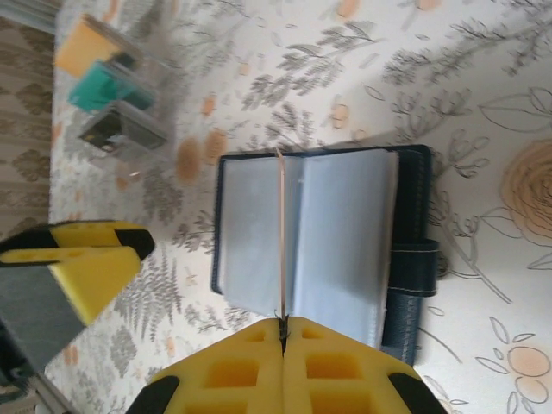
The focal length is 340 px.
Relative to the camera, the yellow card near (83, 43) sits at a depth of 294 mm.
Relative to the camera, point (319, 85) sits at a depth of 200 mm.
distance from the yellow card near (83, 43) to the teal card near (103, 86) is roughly 40 mm
